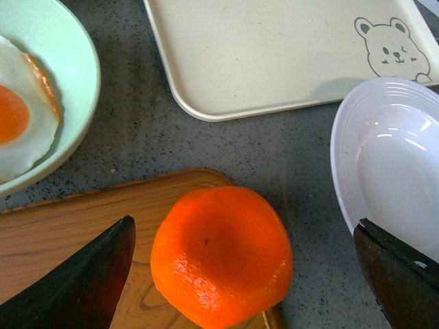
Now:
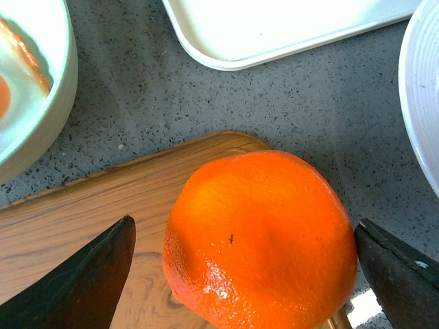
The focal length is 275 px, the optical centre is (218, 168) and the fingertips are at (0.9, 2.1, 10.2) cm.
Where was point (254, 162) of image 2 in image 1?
[226, 193]
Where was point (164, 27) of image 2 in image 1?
[160, 79]
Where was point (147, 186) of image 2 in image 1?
[134, 205]
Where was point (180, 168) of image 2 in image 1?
[163, 194]
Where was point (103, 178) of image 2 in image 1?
[97, 195]
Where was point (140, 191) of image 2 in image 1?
[128, 209]
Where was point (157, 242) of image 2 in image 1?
[137, 253]
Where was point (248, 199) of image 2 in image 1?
[220, 217]
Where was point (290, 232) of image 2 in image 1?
[246, 242]
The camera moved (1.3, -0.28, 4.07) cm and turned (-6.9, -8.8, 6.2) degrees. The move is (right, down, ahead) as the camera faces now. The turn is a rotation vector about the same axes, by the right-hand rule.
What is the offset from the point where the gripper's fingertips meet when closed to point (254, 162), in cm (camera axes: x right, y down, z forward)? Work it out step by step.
In image 1: (226, 193)
Lens distortion: small, but there's too little parallax to triangulate reliably
Estimated depth ≈ 10.0 cm
Right of the camera = (x − centre x) × depth / focal length = (254 − 218) × 10.0 / 275 = 1.3 cm
Down from the camera = (y − centre y) × depth / focal length = (162 − 168) × 10.0 / 275 = -0.2 cm
Offset = (right, down, depth) − fingertips = (1.3, -0.2, 10.0) − (0.9, 2.1, 10.2) = (0.4, -2.3, -0.2) cm
Would closing now pinch that exact spot? no
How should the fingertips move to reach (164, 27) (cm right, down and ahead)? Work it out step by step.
In image 1: (160, 79)
Lens distortion: small
Without the rotation = (160, 79) rotated by (6.9, 8.8, -6.2) degrees = (190, 48)
Disparity in x = 190 − 164 = 26 px
Pixels from centre = 190 − 218 = -28 px
Depth = (focal length × move right − pixels from centre × move ahead) / disparity = (275 × 1.3 − (-28) × 4.07) / 26 = (357.5 − (-113.96)) / 26 = 471.46 / 26 = 18.1 cm
Right of the camera = (x − centre x) × depth / focal length = (164 − 218) × 18.1 / 275 = -3.6 cm
Down from the camera = (y − centre y) × depth / focal length = (27 − 168) × 18.1 / 275 = -9.3 cm
Offset = (right, down, depth) − fingertips = (-3.6, -9.3, 18.1) − (0.9, 2.1, 10.2) = (-4.5, -11.4, 7.9) cm
Would closing now pinch that exact spot? no
